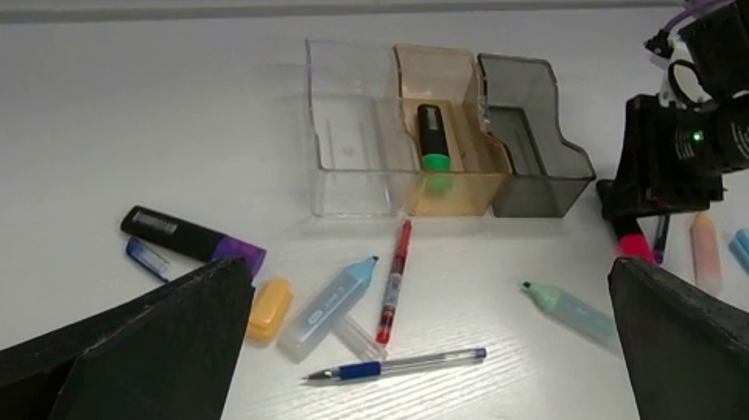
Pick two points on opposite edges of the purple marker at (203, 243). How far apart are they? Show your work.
True span ≈ 10.5 cm
Edges: (126, 218), (261, 263)
Span in the image = √((261 - 126)² + (263 - 218)²) = 142 px
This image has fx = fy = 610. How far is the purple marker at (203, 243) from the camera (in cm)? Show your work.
Distance = focal length · true span / span in the image = 610 · 10.5 / 142 = 45.1 cm
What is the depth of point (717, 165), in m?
0.47
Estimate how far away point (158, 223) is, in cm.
44.8
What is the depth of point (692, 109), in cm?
50.0
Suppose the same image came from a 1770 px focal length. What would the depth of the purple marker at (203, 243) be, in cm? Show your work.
Distance = focal length · true span / span in the image = 1770 · 10.5 / 142 = 130.9 cm
